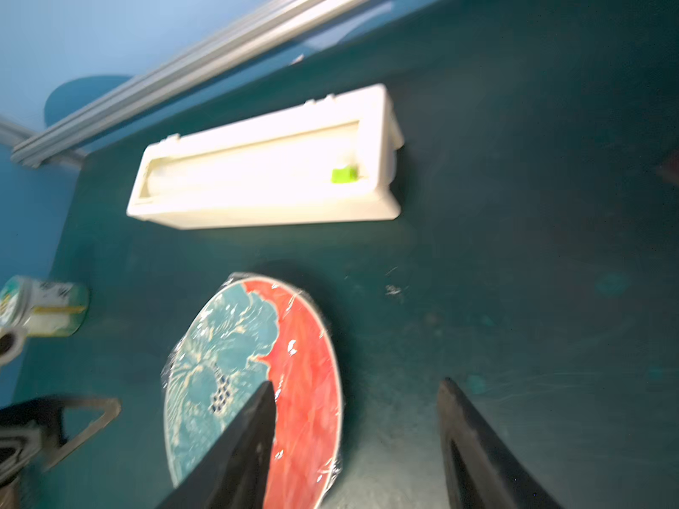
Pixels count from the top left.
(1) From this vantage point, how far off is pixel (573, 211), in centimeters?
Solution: ~22.0 centimeters
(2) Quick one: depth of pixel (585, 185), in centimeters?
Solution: ~22.0 centimeters
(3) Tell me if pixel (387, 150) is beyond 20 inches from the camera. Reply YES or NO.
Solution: NO
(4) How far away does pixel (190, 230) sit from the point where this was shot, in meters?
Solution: ~0.439 meters
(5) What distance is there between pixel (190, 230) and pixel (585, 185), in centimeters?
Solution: ~47.5 centimeters
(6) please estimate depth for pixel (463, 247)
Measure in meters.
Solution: ~0.253 meters
